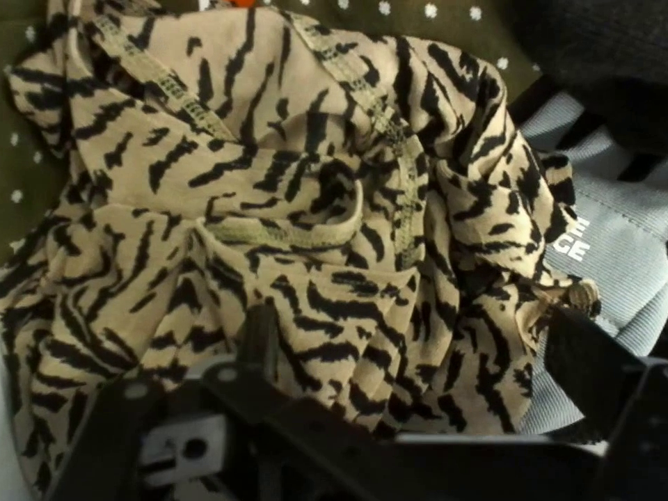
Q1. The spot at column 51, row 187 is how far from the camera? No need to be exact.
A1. 165 millimetres

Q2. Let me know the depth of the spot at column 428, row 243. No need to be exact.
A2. 179 millimetres

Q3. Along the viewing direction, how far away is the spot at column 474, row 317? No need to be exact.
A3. 179 millimetres

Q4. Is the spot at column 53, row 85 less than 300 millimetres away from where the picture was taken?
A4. yes

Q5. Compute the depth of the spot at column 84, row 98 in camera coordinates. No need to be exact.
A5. 141 millimetres

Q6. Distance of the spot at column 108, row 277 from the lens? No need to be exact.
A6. 154 millimetres

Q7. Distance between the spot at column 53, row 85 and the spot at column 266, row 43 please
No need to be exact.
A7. 61 millimetres

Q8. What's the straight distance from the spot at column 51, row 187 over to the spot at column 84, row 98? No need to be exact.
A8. 39 millimetres

